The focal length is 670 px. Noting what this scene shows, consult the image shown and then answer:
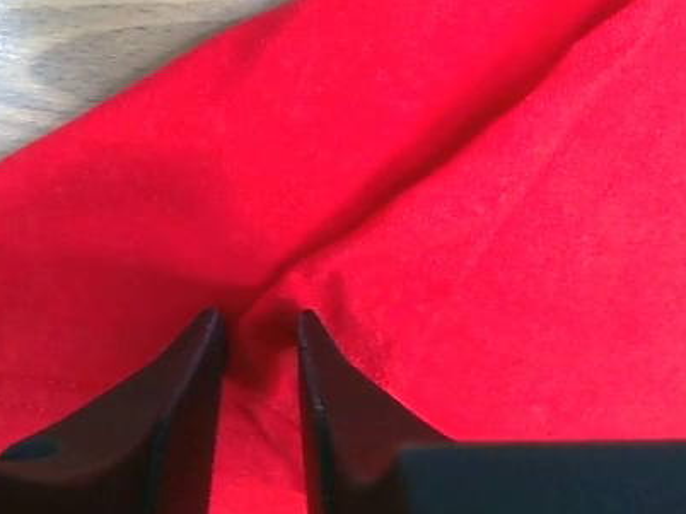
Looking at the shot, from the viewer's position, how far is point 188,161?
132 millimetres

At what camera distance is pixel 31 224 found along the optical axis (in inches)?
5.07

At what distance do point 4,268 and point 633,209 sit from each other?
0.493 ft

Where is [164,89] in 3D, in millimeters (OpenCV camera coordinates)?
(-35, -33, 128)

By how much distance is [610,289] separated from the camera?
0.591ft

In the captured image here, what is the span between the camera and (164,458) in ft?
0.240

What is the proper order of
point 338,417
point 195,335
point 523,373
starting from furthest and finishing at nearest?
point 523,373 → point 195,335 → point 338,417

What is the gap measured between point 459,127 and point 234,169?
5.2 centimetres

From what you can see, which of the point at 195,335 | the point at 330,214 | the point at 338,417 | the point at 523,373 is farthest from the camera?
the point at 523,373

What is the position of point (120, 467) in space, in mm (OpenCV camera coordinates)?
(-21, 20, 62)

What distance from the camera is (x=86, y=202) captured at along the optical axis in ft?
0.427

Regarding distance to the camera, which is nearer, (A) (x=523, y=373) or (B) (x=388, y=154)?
(B) (x=388, y=154)

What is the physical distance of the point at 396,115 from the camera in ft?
0.479

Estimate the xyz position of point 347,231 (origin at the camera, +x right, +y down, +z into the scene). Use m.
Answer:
(0.001, -0.006, 0.150)

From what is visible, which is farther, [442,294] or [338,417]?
[442,294]

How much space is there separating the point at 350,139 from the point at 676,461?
117mm

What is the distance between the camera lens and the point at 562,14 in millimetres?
149

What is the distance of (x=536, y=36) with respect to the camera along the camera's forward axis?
14.9 cm

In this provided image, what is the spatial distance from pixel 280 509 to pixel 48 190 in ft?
0.315

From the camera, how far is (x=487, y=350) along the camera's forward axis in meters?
0.176

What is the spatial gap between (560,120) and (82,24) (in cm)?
10.5

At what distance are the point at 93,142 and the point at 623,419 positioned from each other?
0.532 ft

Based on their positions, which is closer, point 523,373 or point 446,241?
point 446,241
